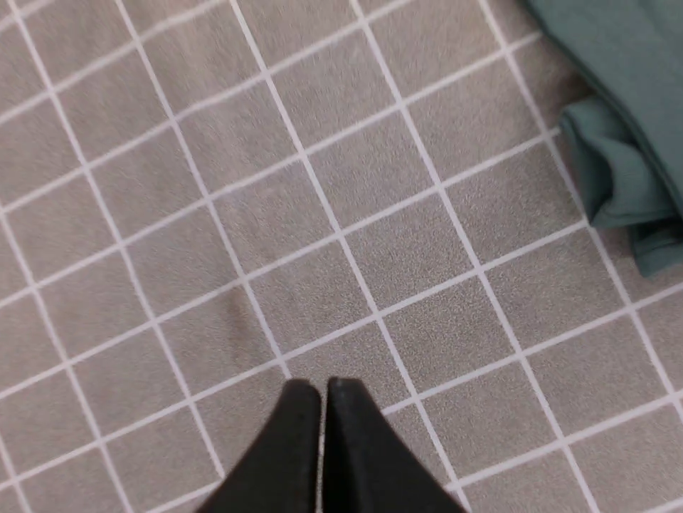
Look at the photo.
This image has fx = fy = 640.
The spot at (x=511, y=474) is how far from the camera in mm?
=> Roughly 273 millimeters
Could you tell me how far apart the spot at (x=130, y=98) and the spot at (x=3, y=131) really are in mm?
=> Roughly 65 millimeters
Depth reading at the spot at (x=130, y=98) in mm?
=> Roughly 291 millimeters
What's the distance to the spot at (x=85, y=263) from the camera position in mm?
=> Roughly 293 millimeters
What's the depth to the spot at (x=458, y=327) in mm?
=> Roughly 277 millimeters
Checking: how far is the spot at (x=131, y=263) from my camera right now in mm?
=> Roughly 291 millimeters
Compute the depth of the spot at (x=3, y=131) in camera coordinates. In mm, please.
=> Roughly 298 millimeters
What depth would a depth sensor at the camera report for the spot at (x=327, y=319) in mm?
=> Roughly 282 millimeters
